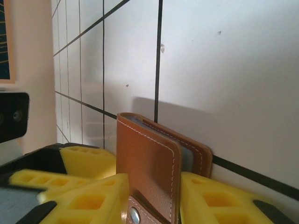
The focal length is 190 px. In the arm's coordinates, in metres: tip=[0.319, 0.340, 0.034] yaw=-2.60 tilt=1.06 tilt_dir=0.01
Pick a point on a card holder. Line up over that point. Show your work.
Card holder: pixel (149, 163)
Going straight down, the gripper lands at: (156, 181)
Error right in the image ≈ -0.005 m
Error up in the image ≈ 0.008 m
Image right, in the arm's axes = (cos(yaw), sin(yaw)) = (cos(-2.60), sin(-2.60)) = (-0.857, -0.516)
Image up, in the arm's axes = (-sin(yaw), cos(yaw)) = (0.516, -0.857)
Move = error right × image right + error up × image up = -0.005 × (-0.857, -0.516) + 0.008 × (0.516, -0.857) = (0.008, -0.004) m
Goal = tip + move = (0.319, 0.340) + (0.008, -0.004) = (0.327, 0.336) m
Length of the move = √(0.008² + (-0.004)²) = 0.009 m
Already lined up (within 0.02 m)? 0.009 < 0.02, so yes
